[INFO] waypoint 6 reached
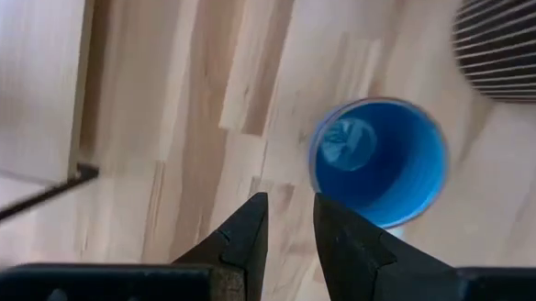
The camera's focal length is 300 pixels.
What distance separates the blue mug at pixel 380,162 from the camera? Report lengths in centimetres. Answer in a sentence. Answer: I'd estimate 27.8 cm.
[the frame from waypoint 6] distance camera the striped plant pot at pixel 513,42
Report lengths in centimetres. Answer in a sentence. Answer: The striped plant pot at pixel 513,42 sits about 20.3 cm away.
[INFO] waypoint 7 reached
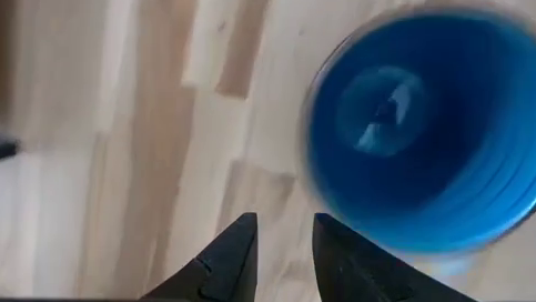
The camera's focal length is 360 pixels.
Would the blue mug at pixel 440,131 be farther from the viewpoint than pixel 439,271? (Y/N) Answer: N
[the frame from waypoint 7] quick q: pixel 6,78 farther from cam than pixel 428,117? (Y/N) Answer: Y
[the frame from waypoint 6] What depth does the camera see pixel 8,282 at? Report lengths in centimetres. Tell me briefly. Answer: 3.4 cm.
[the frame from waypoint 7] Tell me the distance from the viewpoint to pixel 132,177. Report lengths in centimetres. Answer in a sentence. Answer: Pixel 132,177 sits about 25.1 cm away.
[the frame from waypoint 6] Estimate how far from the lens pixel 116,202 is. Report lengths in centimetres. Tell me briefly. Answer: Approximately 31.3 cm.
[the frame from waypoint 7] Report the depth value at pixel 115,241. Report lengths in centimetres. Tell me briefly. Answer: Estimated at 26.3 cm.
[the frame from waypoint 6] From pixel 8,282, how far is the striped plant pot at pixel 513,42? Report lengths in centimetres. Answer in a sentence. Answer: They're about 27.5 cm apart.
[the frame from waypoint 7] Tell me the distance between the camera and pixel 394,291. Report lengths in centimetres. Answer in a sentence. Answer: Its depth is about 6.1 cm.
